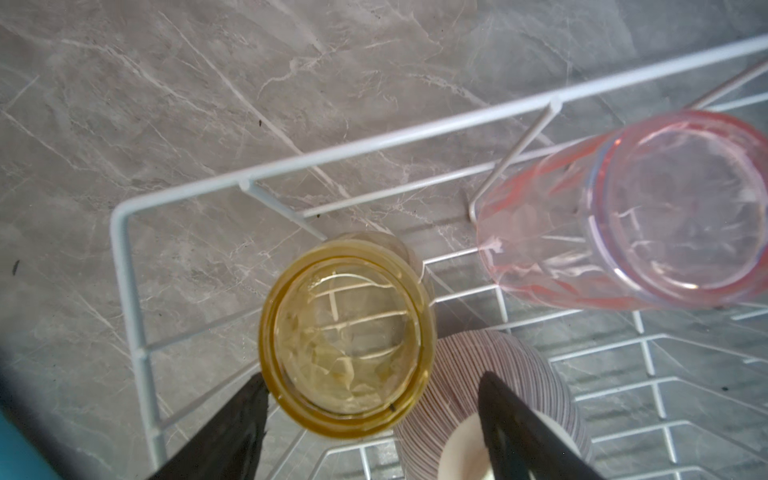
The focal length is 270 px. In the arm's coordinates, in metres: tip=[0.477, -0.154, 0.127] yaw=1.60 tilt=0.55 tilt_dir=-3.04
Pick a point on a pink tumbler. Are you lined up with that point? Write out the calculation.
Pink tumbler: pixel (648, 211)
Going straight down, the gripper lands at: (372, 390)
Gap right in the picture ~ 0.092 m
Gap up in the picture ~ 0.056 m
Picture right, in the arm's axes = (cos(yaw), sin(yaw)) = (cos(1.60), sin(1.60)) = (-0.029, 1.000)
Picture up, in the arm's axes = (-sin(yaw), cos(yaw)) = (-1.000, -0.029)
Move = gap right * picture right + gap up * picture up = 0.092 * (-0.029, 1.000) + 0.056 * (-1.000, -0.029) = (-0.059, 0.090) m
New position = tip + move = (0.477, -0.154) + (-0.059, 0.090) = (0.418, -0.064) m
Length of the move = sqrt((-0.059)**2 + 0.090**2) = 0.108 m
Lined up (within 0.02 m)? 0.108 >= 0.02, so no
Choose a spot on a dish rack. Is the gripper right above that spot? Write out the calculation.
Dish rack: pixel (387, 145)
Going straight down, the gripper lands at: (372, 390)
Gap right in the picture ~ 0.006 m
Gap up in the picture ~ 0.079 m
Picture right, in the arm's axes = (cos(yaw), sin(yaw)) = (cos(1.60), sin(1.60)) = (-0.029, 1.000)
Picture up, in the arm's axes = (-sin(yaw), cos(yaw)) = (-1.000, -0.029)
Move = gap right * picture right + gap up * picture up = 0.006 * (-0.029, 1.000) + 0.079 * (-1.000, -0.029) = (-0.079, 0.004) m
New position = tip + move = (0.477, -0.154) + (-0.079, 0.004) = (0.398, -0.150) m
Length of the move = sqrt((-0.079)**2 + 0.004**2) = 0.079 m
Lined up (within 0.02 m)? 0.079 >= 0.02, so no
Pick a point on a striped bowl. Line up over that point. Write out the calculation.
Striped bowl: pixel (477, 361)
Going straight down, the gripper lands at: (372, 390)
Gap right in the picture ~ 0.056 m
Gap up in the picture ~ -0.011 m (as if seen from straight overhead; perspective puts the point's pixel above the landing spot)
Picture right, in the arm's axes = (cos(yaw), sin(yaw)) = (cos(1.60), sin(1.60)) = (-0.029, 1.000)
Picture up, in the arm's axes = (-sin(yaw), cos(yaw)) = (-1.000, -0.029)
Move = gap right * picture right + gap up * picture up = 0.056 * (-0.029, 1.000) + (-0.011) * (-1.000, -0.029) = (0.009, 0.056) m
New position = tip + move = (0.477, -0.154) + (0.009, 0.056) = (0.486, -0.098) m
Length of the move = sqrt(0.009**2 + 0.056**2) = 0.057 m
Already lined up (within 0.02 m)? 0.057 >= 0.02, so no
